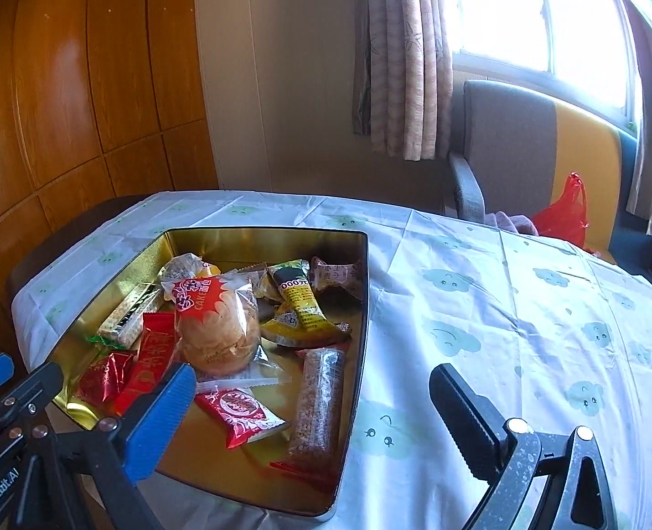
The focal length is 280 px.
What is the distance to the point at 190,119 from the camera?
1414mm

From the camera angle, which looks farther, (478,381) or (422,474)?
(478,381)

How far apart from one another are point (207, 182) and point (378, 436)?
1.883 meters

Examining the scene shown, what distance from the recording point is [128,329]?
0.739 feet

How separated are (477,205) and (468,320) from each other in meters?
0.443

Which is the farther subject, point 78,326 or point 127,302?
point 127,302

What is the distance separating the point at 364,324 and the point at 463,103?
114.7cm

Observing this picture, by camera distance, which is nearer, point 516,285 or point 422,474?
point 422,474

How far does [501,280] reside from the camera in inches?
12.70

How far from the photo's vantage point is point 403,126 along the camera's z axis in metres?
0.944

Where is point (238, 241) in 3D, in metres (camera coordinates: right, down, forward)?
(-0.111, -0.031, 0.346)

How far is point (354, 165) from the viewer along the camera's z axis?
1391 millimetres

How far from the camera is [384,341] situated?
0.254 m

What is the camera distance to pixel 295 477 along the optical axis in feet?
0.487

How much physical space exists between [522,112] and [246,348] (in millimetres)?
1178

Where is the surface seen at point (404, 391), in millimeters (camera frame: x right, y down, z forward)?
(66, 103, 208)

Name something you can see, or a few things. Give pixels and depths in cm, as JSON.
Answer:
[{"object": "cake packet", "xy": [216, 324], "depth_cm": 19.7}, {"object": "gold tin", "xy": [269, 237], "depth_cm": 33.9}]

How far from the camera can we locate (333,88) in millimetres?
1200
